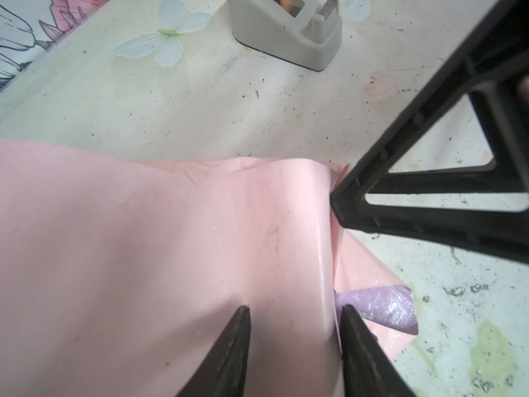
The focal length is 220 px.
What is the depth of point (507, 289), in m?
0.161
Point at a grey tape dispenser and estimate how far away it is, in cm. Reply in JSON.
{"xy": [289, 31], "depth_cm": 21.6}
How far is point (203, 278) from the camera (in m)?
0.099
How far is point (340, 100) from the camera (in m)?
0.224
